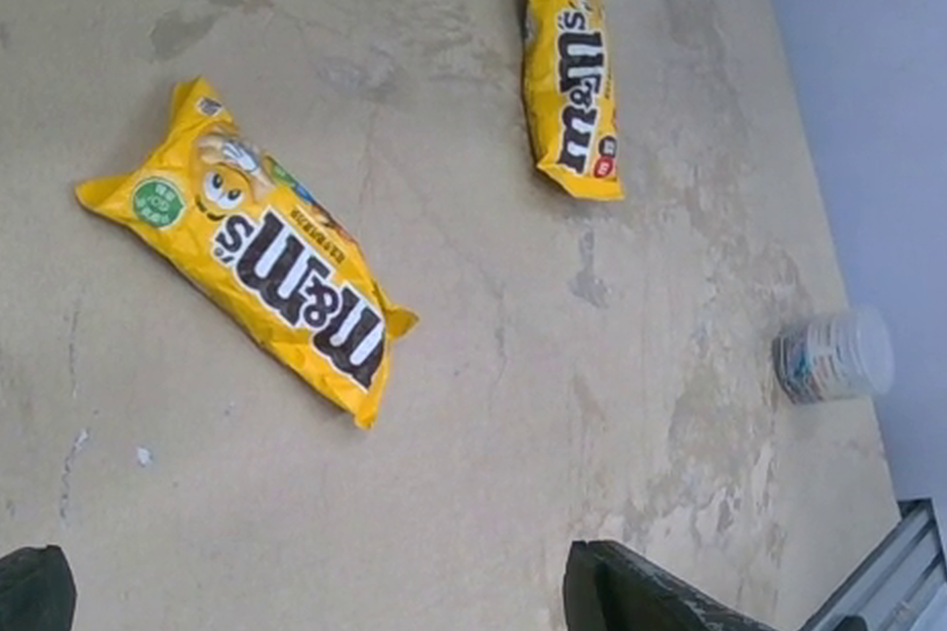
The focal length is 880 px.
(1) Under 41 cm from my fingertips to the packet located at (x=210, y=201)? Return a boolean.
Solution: True
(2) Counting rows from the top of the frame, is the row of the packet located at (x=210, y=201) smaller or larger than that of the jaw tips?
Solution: Smaller
